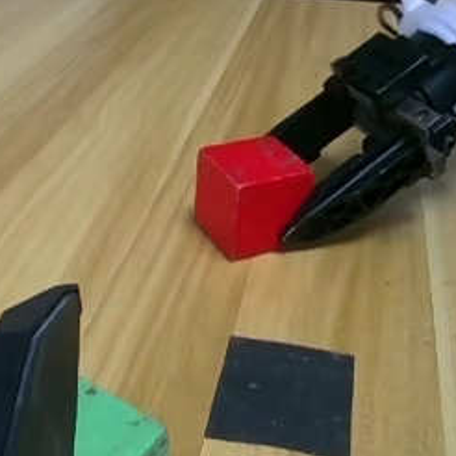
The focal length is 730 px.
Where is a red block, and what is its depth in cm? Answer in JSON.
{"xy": [253, 180], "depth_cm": 32.0}
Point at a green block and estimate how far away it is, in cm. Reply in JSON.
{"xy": [119, 447], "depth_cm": 18.9}
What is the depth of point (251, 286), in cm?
32.2
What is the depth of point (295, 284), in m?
0.33
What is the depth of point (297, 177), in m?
0.33
